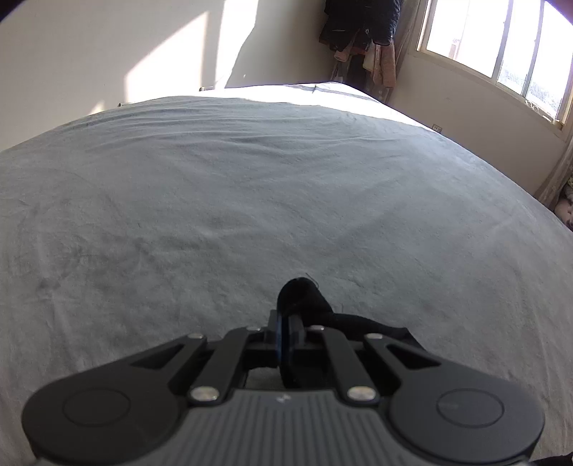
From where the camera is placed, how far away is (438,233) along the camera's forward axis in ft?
1.24

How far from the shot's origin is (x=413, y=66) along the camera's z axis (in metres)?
1.60

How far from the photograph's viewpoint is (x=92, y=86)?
32.54 inches

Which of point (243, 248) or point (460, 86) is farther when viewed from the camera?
point (460, 86)

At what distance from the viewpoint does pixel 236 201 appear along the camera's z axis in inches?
13.55

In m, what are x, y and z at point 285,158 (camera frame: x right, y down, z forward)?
(0.005, -0.168, 0.460)

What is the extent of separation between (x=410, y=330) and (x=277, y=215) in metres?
0.21

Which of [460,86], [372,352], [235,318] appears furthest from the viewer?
[460,86]

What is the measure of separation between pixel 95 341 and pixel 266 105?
75.9cm

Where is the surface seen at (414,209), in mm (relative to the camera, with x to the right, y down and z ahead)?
(225, -74, 415)

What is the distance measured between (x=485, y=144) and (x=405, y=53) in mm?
980

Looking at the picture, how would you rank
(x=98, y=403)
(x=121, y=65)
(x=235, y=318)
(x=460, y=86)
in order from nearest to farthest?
(x=98, y=403), (x=235, y=318), (x=121, y=65), (x=460, y=86)

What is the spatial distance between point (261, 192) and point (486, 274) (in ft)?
1.21

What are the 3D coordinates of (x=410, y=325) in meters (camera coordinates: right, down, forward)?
(0.131, 0.075, 0.244)

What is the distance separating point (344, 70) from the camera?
182.4 centimetres

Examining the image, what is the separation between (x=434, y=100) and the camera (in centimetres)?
164.5

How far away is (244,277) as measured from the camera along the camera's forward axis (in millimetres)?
256

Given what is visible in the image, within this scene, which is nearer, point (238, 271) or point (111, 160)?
point (238, 271)

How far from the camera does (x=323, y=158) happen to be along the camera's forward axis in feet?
1.60

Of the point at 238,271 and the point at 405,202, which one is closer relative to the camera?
the point at 238,271

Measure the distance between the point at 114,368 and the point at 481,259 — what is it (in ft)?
1.57

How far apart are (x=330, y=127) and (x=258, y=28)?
4.226 ft

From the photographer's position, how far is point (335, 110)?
2.643ft
